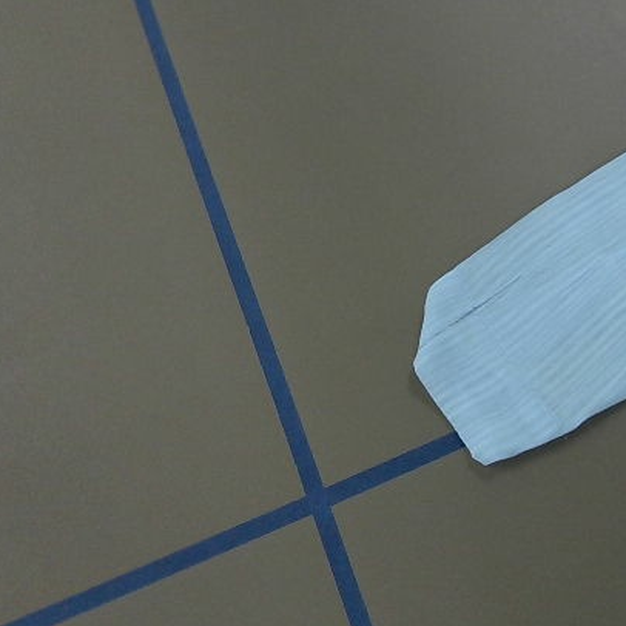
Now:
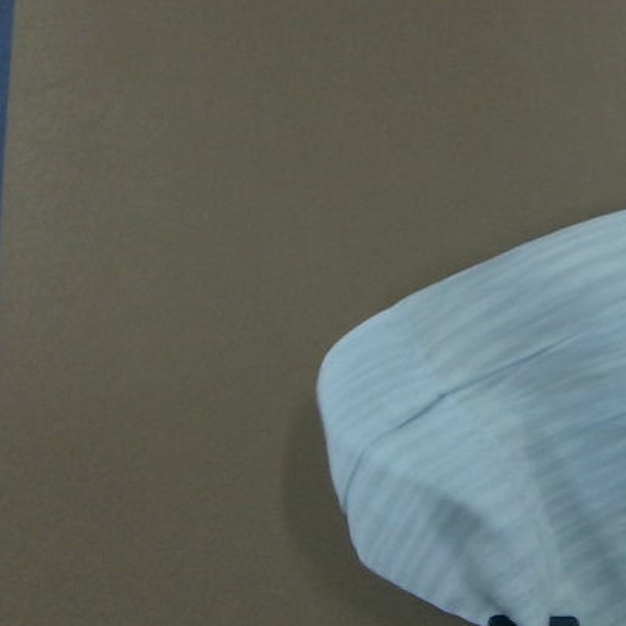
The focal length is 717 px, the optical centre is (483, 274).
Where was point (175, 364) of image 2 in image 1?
[357, 321]
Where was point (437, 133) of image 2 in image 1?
[443, 186]
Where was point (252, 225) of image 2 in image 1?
[370, 251]
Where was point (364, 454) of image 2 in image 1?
[457, 334]
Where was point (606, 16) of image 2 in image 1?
[506, 110]
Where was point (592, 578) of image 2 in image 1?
[566, 359]
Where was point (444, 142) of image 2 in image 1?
[448, 190]
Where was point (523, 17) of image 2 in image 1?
[467, 120]
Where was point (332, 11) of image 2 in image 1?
[373, 139]
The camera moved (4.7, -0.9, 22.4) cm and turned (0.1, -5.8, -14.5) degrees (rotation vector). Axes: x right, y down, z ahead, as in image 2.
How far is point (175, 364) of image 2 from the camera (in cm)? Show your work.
In image 1: (357, 321)
Lens distortion: small
Corrected for the turn = (357, 321) rotated by (-0.1, 5.8, 14.5) degrees = (422, 298)
Disparity in x = 422 − 175 = 247 px
Pixels from centre = 422 − 483 = -61 px
Depth = (focal length × move right − pixels from centre × move ahead) / disparity = (717 × 4.7 − (-61) × 22.4) / 247 = (3369.9 − (-1366.4)) / 247 = 4736.3 / 247 = 19.2 cm
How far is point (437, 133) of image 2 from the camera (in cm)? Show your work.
In image 1: (443, 186)
Lens distortion: small
Corrected for the turn = (443, 186) rotated by (-0.1, 5.8, 14.5) degrees = (538, 189)
Disparity in x = 538 − 437 = 101 px
Pixels from centre = 538 − 483 = 55 px
Depth = (focal length × move right − pixels from centre × move ahead) / disparity = (717 × 4.7 − 55 × 22.4) / 101 = (3369.9 − 1232) / 101 = 2137.9 / 101 = 21.2 cm
